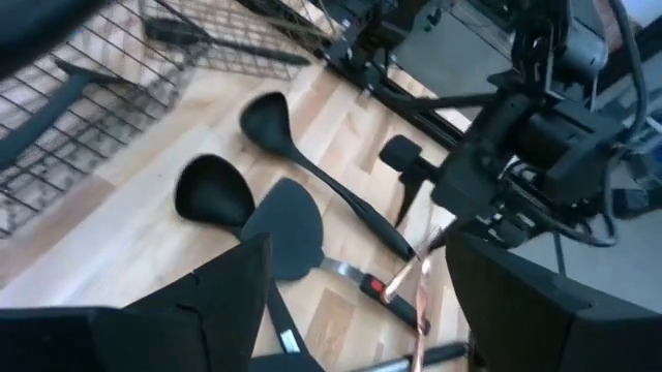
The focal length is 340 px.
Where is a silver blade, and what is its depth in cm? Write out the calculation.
Position in the image: (332, 265)
Opposite edges: (323, 261), (362, 277)
Size in the image = √((362 − 323)² + (277 − 261)²) = 42 px
True size ≈ 5.5 cm
Depth = focal length × true size ÷ size in the image = 340 × 5.5 ÷ 42 = 44.5 cm
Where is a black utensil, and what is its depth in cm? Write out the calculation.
Position in the image: (171, 31)
Opposite edges: (144, 26), (305, 58)
Size in the image = √((305 − 144)² + (58 − 26)²) = 164 px
True size ≈ 25.7 cm
Depth = focal length × true size ÷ size in the image = 340 × 25.7 ÷ 164 = 53.3 cm
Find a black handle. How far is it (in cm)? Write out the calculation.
Position in the image: (380, 226)
Opposite edges: (313, 163), (411, 256)
Size in the image = √((411 − 313)² + (256 − 163)²) = 135 px
True size ≈ 20.4 cm
Depth = focal length × true size ÷ size in the image = 340 × 20.4 ÷ 135 = 51.4 cm
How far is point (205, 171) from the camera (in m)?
0.361
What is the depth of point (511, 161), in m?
0.352
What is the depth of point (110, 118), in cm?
40.7
